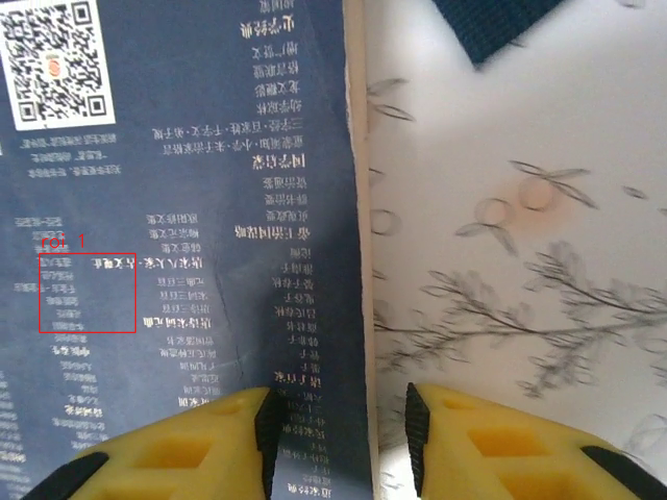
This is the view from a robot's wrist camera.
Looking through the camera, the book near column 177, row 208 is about 8 cm away.
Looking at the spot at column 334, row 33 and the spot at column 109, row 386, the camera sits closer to the spot at column 334, row 33.
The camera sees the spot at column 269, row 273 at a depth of 8 cm.
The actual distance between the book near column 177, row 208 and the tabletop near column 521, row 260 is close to 7 cm.
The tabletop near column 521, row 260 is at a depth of 8 cm.
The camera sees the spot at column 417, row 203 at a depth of 8 cm.
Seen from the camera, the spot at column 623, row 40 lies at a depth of 7 cm.
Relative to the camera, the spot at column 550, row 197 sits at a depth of 8 cm.
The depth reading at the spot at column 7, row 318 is 10 cm.
